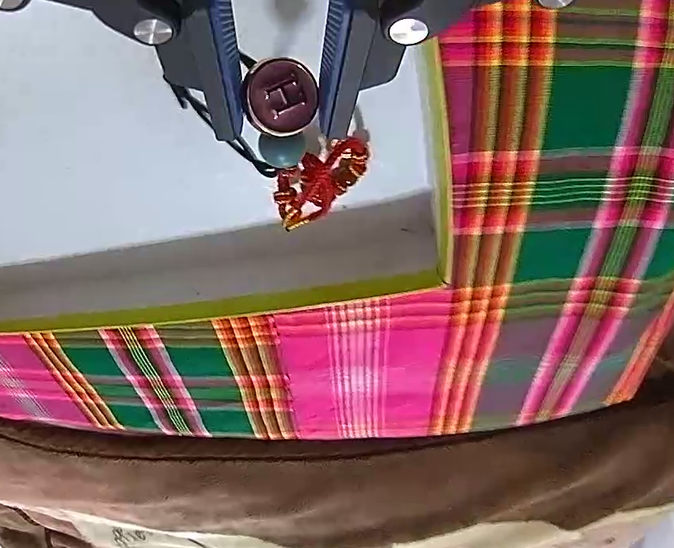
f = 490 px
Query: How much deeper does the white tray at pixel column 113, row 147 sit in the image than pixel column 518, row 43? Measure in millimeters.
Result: 28 millimeters
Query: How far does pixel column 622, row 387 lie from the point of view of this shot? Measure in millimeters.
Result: 316 millimeters
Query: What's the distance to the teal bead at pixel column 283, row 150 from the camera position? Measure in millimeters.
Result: 130 millimeters
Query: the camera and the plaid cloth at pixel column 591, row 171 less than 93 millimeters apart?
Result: no
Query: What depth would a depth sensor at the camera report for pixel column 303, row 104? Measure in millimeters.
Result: 123 millimeters
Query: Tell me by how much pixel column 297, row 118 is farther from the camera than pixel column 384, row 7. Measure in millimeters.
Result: 50 millimeters
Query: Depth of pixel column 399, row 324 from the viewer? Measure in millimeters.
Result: 261 millimeters
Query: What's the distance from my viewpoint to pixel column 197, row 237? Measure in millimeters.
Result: 213 millimeters
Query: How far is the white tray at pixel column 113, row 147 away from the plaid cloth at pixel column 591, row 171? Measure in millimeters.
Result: 201 millimeters
